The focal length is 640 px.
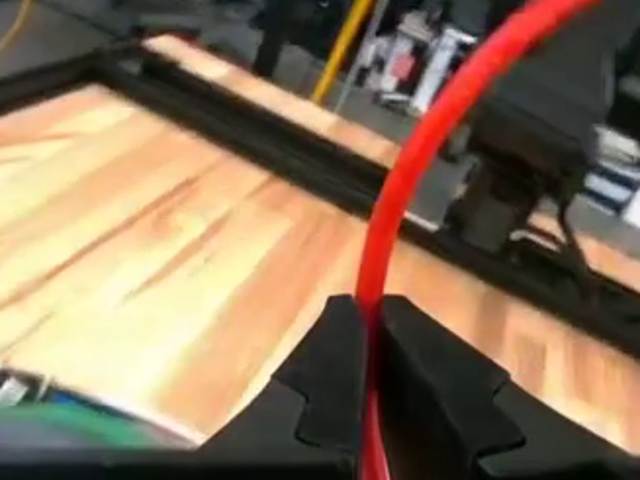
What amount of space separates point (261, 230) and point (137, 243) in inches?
3.79

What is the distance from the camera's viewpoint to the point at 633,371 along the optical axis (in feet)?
1.587

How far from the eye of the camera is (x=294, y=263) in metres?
0.446

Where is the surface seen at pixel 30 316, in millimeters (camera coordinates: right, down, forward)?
(-151, 40, 325)

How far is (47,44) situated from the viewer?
8.244 ft

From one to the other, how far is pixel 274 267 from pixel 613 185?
292.1 centimetres

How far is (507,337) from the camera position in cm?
46.3

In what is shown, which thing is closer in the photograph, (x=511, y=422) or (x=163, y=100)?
(x=511, y=422)

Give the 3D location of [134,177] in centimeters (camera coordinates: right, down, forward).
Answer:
(-13.8, -4.6, 46.3)

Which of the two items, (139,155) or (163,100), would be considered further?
(163,100)

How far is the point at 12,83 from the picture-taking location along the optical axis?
1.575 feet

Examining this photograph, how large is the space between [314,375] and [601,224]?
10.145ft

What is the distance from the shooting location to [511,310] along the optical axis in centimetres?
49.4

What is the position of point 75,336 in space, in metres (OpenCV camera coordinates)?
(-0.127, 0.050, 0.326)

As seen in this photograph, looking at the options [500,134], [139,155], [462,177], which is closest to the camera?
[500,134]

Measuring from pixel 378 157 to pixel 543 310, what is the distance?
21.7 centimetres

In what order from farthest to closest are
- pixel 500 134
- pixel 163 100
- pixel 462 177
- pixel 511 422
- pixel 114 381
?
pixel 462 177 > pixel 163 100 > pixel 500 134 > pixel 114 381 > pixel 511 422

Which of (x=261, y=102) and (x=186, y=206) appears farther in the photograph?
(x=261, y=102)

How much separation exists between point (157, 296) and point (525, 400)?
0.325 meters

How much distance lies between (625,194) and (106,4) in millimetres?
2681

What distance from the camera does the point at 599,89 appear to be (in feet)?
1.396

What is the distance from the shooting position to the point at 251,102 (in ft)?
1.940

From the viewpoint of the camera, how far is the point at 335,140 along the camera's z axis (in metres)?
0.630
